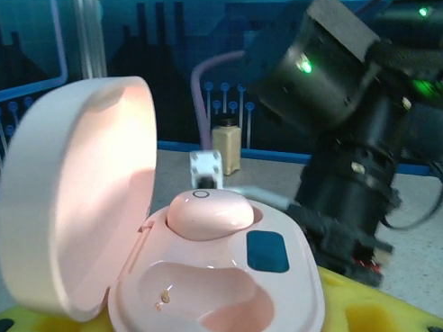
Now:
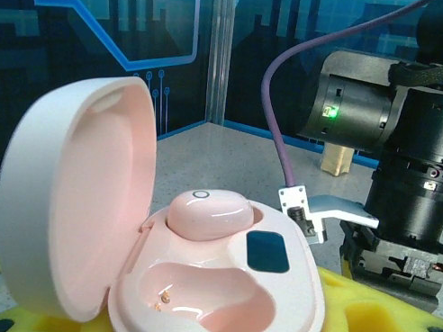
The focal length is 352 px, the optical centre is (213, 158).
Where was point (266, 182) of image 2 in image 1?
[159, 197]
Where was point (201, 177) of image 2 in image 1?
hidden
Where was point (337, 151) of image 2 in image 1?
[224, 151]
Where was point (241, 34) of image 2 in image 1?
[113, 47]
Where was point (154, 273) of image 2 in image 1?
moved
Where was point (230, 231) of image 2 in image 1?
moved
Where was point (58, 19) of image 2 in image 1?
out of view
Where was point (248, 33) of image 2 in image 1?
[119, 46]
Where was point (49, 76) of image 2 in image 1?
out of view
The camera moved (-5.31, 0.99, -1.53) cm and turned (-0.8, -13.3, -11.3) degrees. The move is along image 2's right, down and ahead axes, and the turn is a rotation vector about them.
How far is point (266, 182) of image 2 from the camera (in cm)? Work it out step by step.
Match in image 1: (159, 197)
Lens distortion: small
With the camera's turn undone = (159, 197) rotated by (0.8, 13.3, 11.3) degrees = (235, 188)
Shift in x = 235 - 266 = -31 px
Pixels from centre = 235 - 213 = 22 px
Depth = (focal length * move right - pixels from centre * move ahead) / shift = (352 * (-5.31) - 22 * (-1.53)) / (-31) = (-1869.12 - (-33.66)) / (-31) = -1835.46 / (-31) = 59.2 cm
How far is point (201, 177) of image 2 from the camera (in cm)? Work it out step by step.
Match in image 1: hidden, so can't triangulate
Estimated depth: about 58.0 cm
